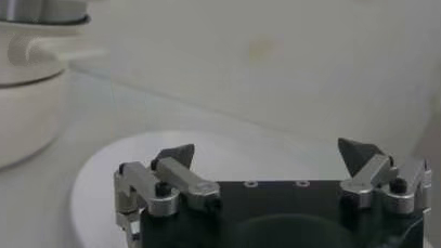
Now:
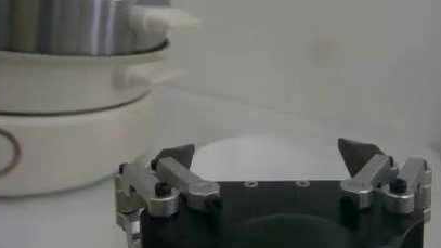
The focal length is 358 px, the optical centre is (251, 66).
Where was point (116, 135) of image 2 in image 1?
[15, 119]
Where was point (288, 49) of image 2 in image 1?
[227, 46]
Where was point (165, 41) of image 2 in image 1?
[84, 17]
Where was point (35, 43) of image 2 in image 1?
out of view
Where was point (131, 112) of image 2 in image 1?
[38, 93]
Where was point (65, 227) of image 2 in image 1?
out of view
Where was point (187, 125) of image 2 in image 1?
[110, 117]
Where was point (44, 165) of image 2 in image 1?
out of view
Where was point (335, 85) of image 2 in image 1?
[272, 86]
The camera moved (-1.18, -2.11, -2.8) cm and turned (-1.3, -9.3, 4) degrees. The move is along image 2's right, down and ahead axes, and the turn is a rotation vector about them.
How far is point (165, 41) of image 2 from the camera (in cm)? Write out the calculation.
In image 1: (84, 17)
Lens distortion: small
Corrected for the turn = (84, 17) rotated by (1.3, 9.3, -4) degrees = (147, 21)
Shift in y = 21 - 41 = -20 px
Pixels from centre = 21 - 66 = -45 px
Depth = (focal length × move down - pixels from centre × move ahead) / shift = (358 × (-2.11) - (-45) × (-2.8)) / (-20) = (-755.38 - 126) / (-20) = -881.38 / (-20) = 44.1 cm
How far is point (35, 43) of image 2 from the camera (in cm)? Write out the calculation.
In image 1: out of view, so can't triangulate
Depth ≈ 30.1 cm
